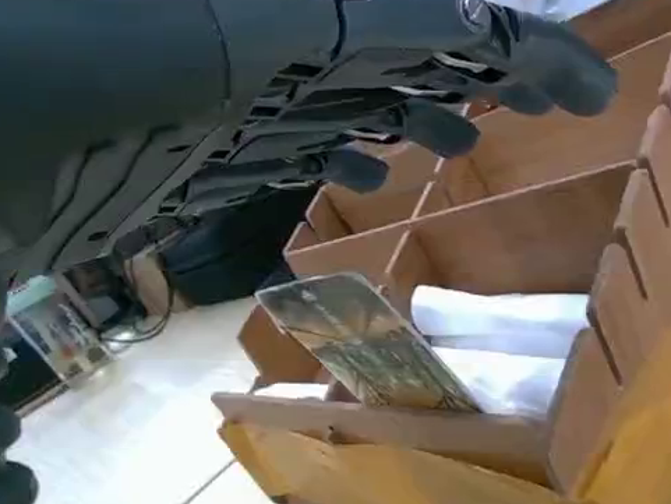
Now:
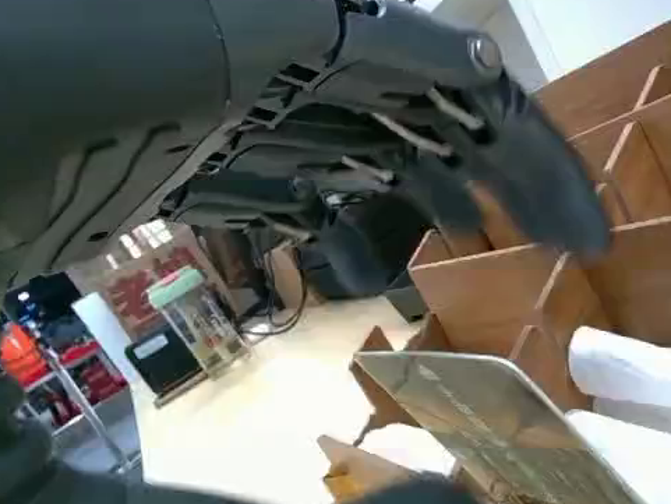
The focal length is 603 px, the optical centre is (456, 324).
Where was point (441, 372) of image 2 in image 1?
[317, 292]
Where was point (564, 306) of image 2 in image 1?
[406, 271]
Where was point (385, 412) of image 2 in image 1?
[268, 373]
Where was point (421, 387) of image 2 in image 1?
[304, 311]
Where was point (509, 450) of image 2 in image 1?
[363, 345]
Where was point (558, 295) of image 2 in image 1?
[402, 261]
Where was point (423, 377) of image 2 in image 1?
[305, 301]
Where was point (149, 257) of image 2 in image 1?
out of view
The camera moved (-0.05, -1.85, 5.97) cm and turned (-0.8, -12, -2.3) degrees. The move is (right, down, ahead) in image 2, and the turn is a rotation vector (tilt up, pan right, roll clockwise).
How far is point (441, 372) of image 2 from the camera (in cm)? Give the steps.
Match in image 1: (317, 292)
Lens distortion: small
Corrected for the turn = (317, 292) rotated by (0.8, 12, 2.3) degrees = (447, 282)
Shift in y = 282 − 372 = -90 px
Pixels from centre = 282 − 324 = -42 px
Depth = (focal length × move down − pixels from centre × move ahead) ÷ shift = (603 × (-1.85) − (-42) × 5.97) ÷ (-90) = (-1115.55 − (-250.74)) ÷ (-90) = -864.81 ÷ (-90) = 9.6 cm
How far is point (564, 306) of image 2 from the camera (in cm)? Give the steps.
Match in image 1: (406, 271)
Lens distortion: small
Corrected for the turn = (406, 271) rotated by (0.8, 12, 2.3) degrees = (535, 263)
Shift in y = 263 − 306 = -43 px
Pixels from centre = 263 − 324 = -61 px
Depth = (focal length × move down − pixels from centre × move ahead) ÷ shift = (603 × (-1.85) − (-61) × 5.97) ÷ (-43) = (-1115.55 − (-364.17)) ÷ (-43) = -751.38 ÷ (-43) = 17.5 cm
